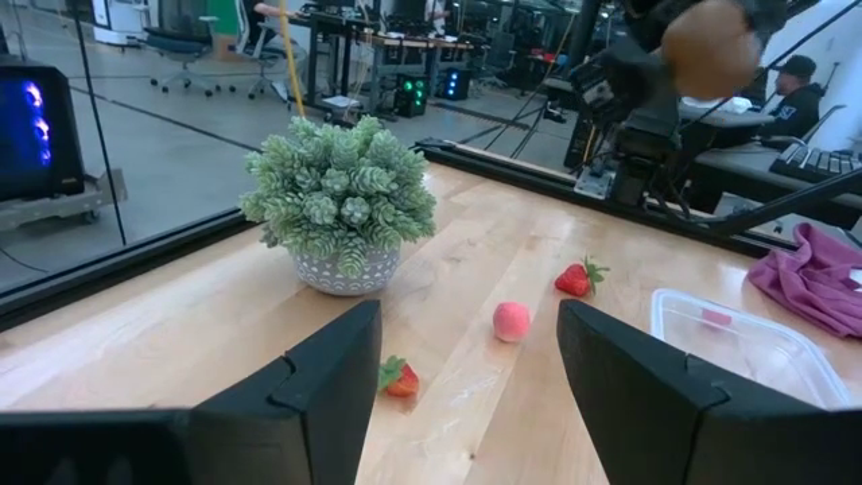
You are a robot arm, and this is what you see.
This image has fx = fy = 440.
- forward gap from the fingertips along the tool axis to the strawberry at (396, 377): 14 centimeters.
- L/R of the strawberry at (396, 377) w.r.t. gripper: Left.
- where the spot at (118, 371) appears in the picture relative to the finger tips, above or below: Below.
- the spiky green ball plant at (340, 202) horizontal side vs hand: Left.
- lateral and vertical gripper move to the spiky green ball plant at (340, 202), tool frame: Left: 8 centimeters / down: 2 centimeters.
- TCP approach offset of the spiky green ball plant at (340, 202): 21 centimeters.
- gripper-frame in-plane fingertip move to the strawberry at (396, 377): Left: 3 centimeters / down: 12 centimeters.
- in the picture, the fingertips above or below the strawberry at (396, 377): Above.
